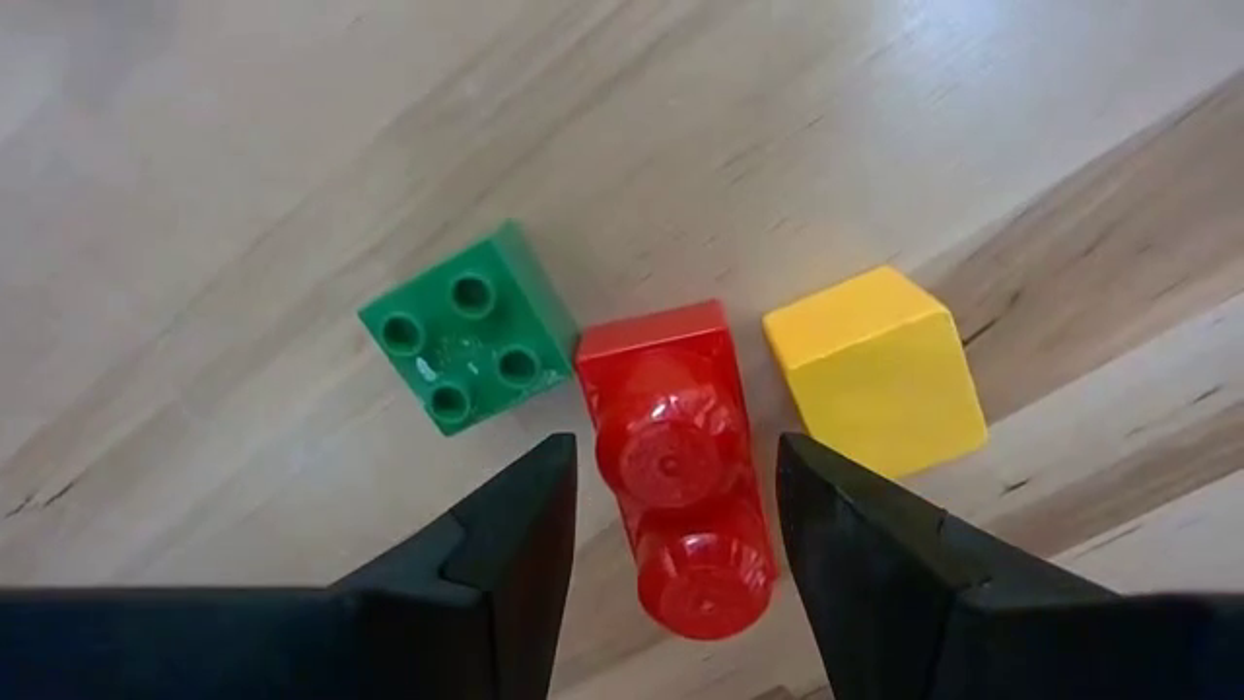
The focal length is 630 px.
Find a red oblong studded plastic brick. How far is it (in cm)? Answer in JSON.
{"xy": [669, 467], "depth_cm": 10.9}
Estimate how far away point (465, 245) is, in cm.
13.5
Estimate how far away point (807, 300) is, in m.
0.135
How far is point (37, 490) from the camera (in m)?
0.163
